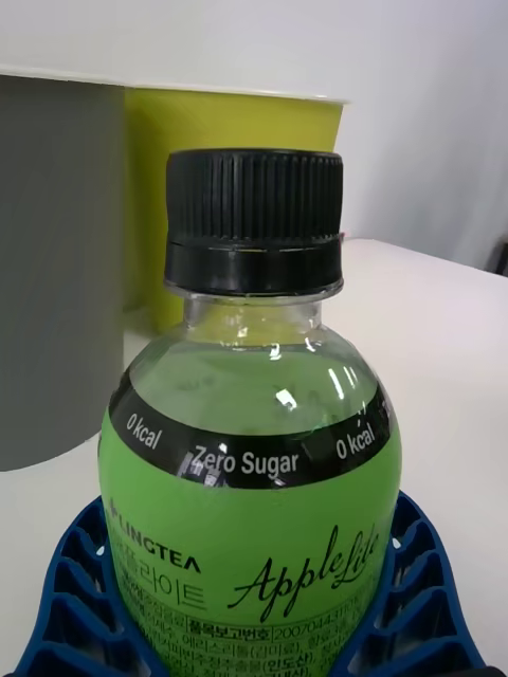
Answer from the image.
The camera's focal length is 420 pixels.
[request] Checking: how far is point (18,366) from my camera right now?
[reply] 242 mm
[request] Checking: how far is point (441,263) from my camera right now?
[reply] 716 mm
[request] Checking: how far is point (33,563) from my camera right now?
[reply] 219 mm
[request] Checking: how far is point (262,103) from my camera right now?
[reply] 285 mm
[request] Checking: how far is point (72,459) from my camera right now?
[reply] 286 mm
